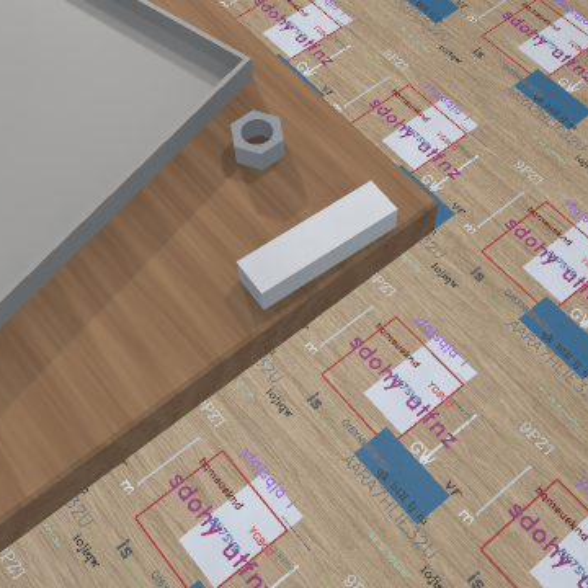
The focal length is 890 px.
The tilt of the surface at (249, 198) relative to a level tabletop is 0 degrees.
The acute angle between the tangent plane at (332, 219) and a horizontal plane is 0 degrees.
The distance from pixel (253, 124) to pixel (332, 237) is 8.5 cm.
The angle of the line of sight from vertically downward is 29 degrees.
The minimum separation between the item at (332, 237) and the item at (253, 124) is 4.7 cm.
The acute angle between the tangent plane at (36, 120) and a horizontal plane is 0 degrees.
